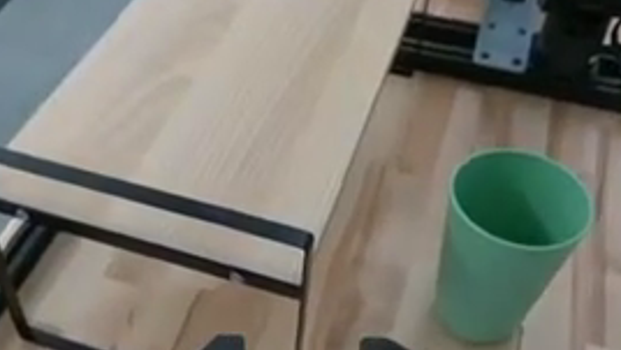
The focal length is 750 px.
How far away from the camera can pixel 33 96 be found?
2.051 meters

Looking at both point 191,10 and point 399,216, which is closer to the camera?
point 191,10

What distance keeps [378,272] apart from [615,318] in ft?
0.571

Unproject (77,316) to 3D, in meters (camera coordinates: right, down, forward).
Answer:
(-0.171, 0.103, 0.529)

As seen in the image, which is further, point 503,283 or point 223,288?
point 223,288

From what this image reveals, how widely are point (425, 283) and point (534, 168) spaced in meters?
0.126

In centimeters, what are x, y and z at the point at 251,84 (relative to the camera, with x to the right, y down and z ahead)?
(-4.0, -5.9, 49.8)

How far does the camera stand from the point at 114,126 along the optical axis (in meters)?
0.458

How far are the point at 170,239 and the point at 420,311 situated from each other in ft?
0.768

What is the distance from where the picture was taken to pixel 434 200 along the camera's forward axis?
64.3 centimetres

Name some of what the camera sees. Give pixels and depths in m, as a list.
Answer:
- green cup (508,246): 0.453 m

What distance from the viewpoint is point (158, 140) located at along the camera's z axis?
453 millimetres

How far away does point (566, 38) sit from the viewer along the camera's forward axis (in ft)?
2.427

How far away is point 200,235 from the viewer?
0.399m

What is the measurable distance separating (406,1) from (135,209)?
0.283 meters

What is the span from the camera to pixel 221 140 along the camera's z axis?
1.501ft

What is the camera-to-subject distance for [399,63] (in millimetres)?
773

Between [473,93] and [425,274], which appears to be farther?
[473,93]
